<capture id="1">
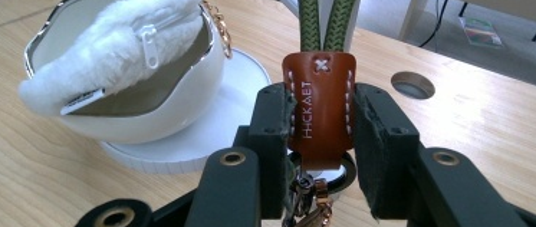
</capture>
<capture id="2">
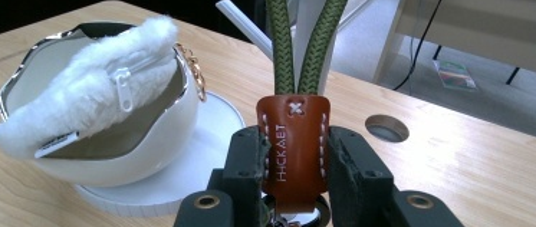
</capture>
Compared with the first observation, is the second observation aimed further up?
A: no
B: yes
B
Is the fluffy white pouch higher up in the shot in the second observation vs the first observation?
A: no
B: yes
A
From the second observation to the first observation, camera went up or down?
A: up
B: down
B
